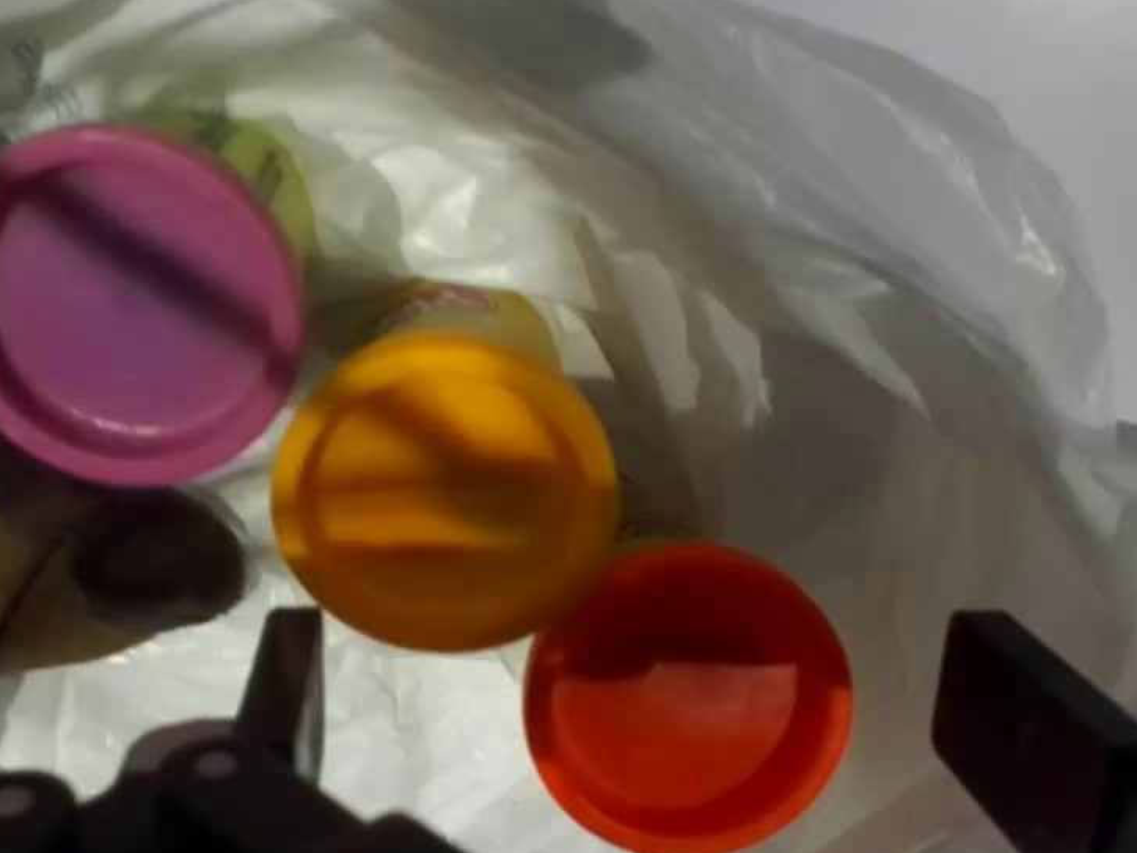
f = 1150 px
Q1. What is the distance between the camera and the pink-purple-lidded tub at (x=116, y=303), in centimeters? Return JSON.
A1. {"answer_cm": 16.0}

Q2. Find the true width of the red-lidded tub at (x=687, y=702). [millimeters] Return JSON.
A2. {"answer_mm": 52}

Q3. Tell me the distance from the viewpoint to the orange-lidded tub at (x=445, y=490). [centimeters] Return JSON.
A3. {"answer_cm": 17.0}

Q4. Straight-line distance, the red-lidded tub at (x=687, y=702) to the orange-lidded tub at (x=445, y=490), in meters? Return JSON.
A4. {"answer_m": 0.055}

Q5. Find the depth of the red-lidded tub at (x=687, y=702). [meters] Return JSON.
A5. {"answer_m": 0.186}

